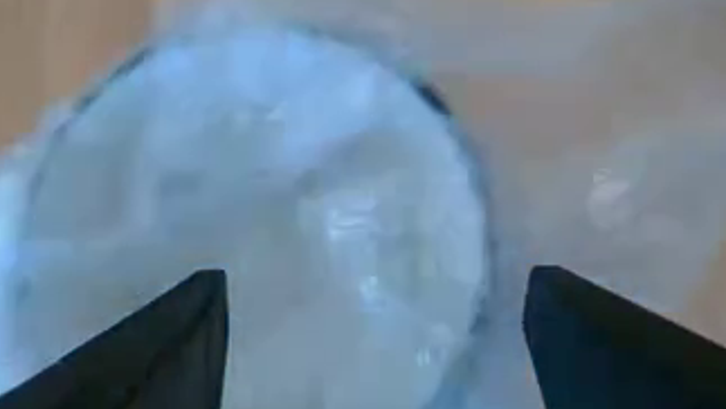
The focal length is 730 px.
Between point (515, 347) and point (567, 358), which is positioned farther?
point (515, 347)

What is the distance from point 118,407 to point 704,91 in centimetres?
20.6

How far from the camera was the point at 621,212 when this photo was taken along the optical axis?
21.5 centimetres

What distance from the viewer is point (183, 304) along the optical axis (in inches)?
3.41

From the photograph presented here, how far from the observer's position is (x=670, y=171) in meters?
0.216

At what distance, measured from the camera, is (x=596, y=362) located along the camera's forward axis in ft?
0.290

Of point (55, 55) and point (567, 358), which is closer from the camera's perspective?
point (567, 358)

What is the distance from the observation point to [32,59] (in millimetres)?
261

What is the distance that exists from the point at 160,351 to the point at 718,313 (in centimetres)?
17.6

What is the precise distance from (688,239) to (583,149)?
3.9 cm

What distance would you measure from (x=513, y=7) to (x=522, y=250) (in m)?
0.079

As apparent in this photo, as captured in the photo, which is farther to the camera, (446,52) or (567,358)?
(446,52)

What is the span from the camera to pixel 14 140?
0.253 m

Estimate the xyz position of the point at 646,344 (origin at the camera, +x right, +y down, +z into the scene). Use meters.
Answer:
(0.030, 0.015, 0.081)

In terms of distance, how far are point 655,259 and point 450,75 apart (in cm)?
8.2

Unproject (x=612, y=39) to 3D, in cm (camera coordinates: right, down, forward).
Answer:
(7.7, -5.1, 22.9)

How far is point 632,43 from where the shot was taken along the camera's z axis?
0.747 feet

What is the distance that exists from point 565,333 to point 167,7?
0.681 feet

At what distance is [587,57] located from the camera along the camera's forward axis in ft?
0.751

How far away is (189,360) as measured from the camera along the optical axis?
0.261 feet

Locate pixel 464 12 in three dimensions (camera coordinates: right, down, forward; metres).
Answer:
(0.033, -0.063, 0.240)
